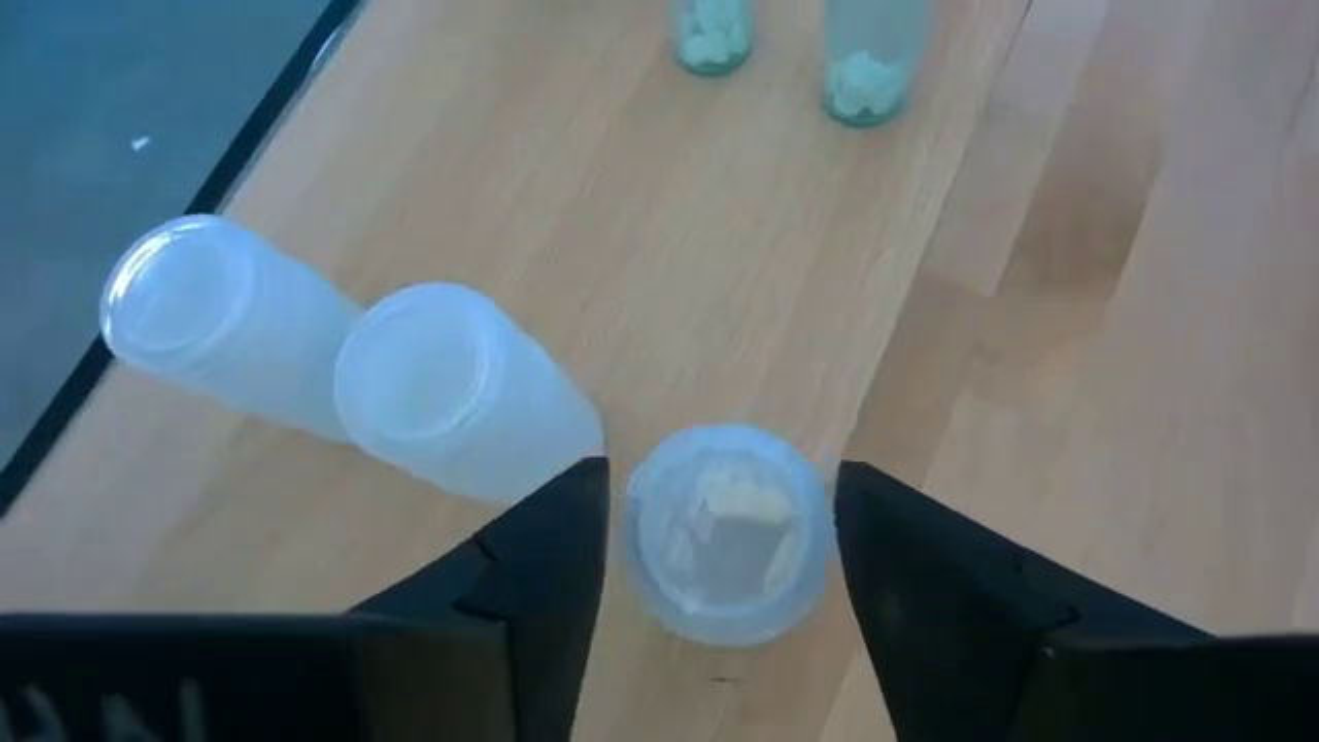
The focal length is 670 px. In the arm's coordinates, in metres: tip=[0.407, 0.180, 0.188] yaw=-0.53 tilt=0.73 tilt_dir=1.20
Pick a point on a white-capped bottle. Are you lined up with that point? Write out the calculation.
White-capped bottle: at (720, 528)
Going straight down, the gripper lands at: (727, 493)
Offset right in the image ≈ 0.000 m
Offset up in the image ≈ -0.008 m
Image right, in the arm's axes = (cos(yaw), sin(yaw)) = (cos(-0.53), sin(-0.53)) = (0.863, -0.506)
Image up, in the arm's axes = (-sin(yaw), cos(yaw)) = (0.506, 0.863)
Move = offset right × image right + offset up × image up = 0.000 × (0.863, -0.506) + (-0.008) × (0.506, 0.863) = (-0.004, -0.007) m
Target = tip + move = (0.407, 0.180) + (-0.004, -0.007) = (0.403, 0.173) m
Distance to move = √((-0.004)² + (-0.007)²) = 0.008 m
Lined up (within 0.02 m)? 0.008 < 0.02, so yes
